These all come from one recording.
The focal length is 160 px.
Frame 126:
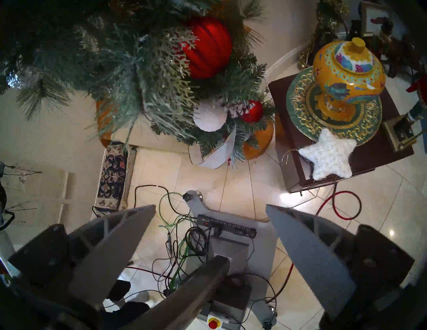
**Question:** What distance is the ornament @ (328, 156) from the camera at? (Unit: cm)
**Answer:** Roughly 32.7 cm from the viewpoint.

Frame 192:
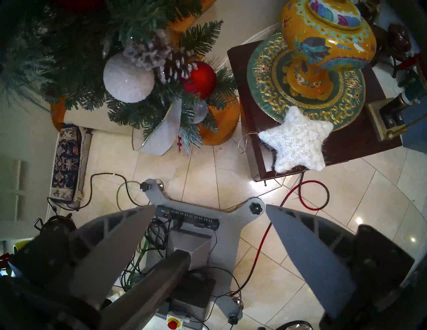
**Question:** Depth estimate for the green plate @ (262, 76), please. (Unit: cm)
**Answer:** 32.7 cm, roughly.

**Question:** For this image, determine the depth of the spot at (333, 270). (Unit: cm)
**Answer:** The camera is 5.4 cm from the spot at (333, 270).

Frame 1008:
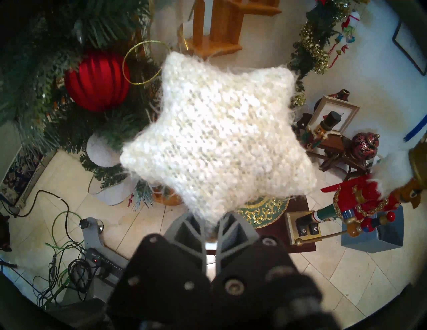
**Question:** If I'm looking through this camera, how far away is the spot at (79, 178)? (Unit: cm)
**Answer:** Estimated at 110.4 cm.

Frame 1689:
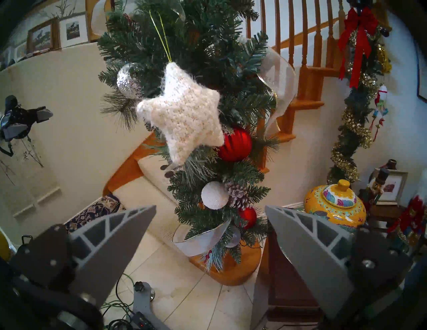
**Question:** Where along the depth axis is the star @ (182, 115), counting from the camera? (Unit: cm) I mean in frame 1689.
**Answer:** 17.8 cm or so.

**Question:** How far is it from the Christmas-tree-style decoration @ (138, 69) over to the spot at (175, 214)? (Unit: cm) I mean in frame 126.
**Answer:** Roughly 125.1 cm in a straight line.

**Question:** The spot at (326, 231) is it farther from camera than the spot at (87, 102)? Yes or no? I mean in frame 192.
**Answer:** no

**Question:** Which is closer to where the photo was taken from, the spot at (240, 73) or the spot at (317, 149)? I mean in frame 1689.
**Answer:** the spot at (240, 73)

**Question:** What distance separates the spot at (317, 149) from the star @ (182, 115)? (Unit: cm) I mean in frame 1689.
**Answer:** About 113.6 cm.

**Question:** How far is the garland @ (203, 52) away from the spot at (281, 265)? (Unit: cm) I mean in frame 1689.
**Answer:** Roughly 50.8 cm in a straight line.

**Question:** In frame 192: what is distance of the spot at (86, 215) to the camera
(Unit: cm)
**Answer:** Around 123.1 cm.

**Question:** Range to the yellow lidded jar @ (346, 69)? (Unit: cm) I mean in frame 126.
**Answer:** I'd say 23.4 cm.

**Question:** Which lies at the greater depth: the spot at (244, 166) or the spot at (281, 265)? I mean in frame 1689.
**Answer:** It would be the spot at (281, 265).

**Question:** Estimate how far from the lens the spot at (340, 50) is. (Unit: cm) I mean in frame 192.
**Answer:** 15.7 cm, roughly.

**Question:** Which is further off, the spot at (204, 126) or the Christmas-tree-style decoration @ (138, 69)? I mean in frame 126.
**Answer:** The spot at (204, 126) is further.

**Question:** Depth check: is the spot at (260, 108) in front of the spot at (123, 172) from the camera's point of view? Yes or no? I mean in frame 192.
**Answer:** yes

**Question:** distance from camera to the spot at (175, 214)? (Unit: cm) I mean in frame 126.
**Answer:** Around 127.3 cm.

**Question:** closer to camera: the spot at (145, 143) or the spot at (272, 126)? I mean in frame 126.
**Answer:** The spot at (272, 126) sits closer.

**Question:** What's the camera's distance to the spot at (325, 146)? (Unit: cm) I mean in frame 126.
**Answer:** The depth is 33.2 cm.

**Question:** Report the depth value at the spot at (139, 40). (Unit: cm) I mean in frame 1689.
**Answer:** 27.0 cm, roughly.

